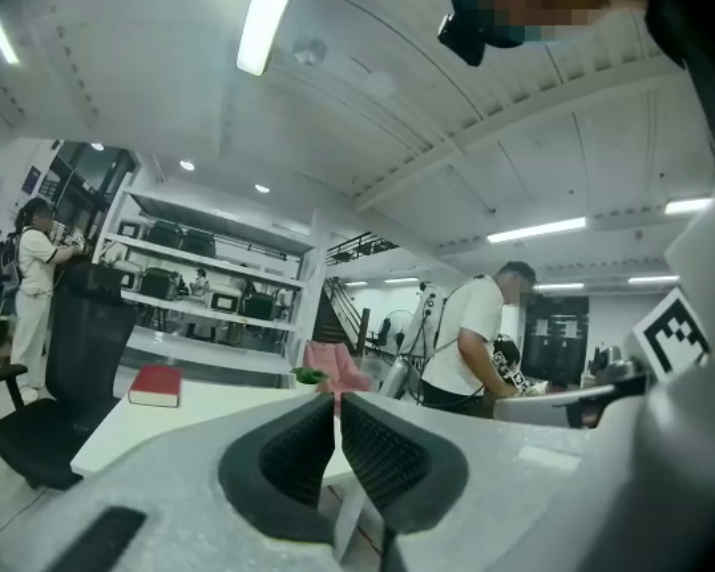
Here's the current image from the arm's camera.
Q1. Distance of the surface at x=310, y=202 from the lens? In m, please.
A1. 2.67 m

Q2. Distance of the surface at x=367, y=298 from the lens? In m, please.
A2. 7.00 m

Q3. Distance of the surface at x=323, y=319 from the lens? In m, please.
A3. 5.79 m

